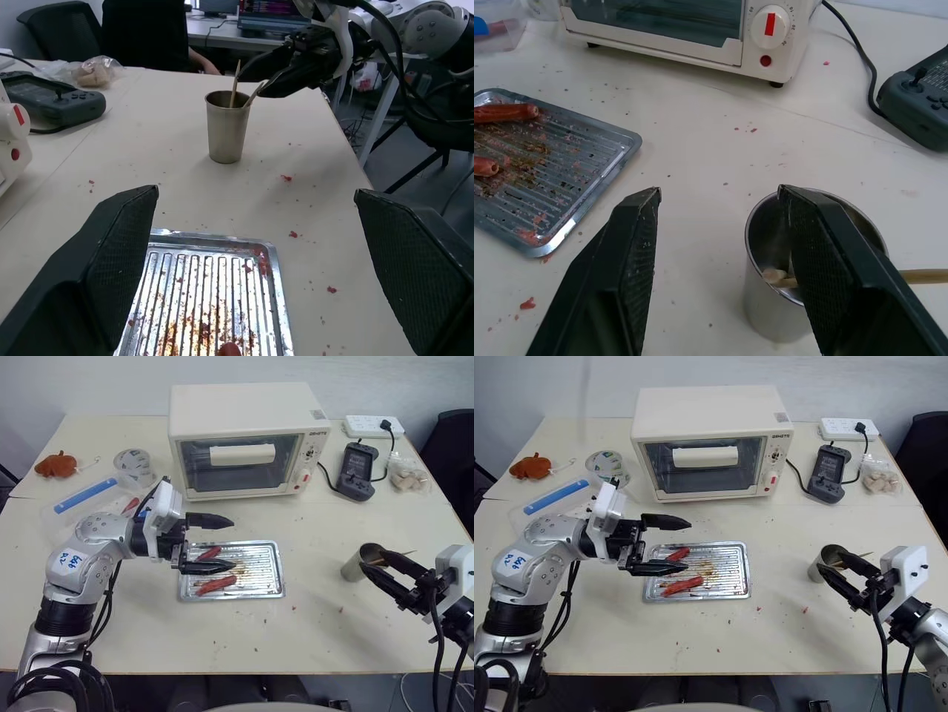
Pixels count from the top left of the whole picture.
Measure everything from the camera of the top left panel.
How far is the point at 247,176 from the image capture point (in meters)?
0.381

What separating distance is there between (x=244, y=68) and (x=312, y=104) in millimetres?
311

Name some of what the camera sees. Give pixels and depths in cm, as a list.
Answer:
- wooden skewer [235, 82]: 34.8 cm

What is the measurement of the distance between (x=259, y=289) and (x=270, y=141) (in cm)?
26.9

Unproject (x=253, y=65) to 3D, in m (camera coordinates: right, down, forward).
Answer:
(0.022, -0.130, 0.335)

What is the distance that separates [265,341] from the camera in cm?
21.1

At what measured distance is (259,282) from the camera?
0.250 meters

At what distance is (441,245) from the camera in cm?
6.3

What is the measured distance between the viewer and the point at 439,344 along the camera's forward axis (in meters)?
0.062

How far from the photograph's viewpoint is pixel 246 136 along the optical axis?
46.9 cm

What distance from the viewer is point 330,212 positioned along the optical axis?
339 millimetres

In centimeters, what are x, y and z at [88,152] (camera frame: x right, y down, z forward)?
(-20.1, -3.6, 40.1)

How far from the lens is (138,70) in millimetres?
700

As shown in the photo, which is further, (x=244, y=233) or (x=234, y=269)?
(x=244, y=233)

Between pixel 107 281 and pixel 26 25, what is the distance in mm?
1071

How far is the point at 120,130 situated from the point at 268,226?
11.35 inches

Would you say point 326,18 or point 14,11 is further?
point 14,11

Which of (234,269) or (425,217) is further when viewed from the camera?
(234,269)
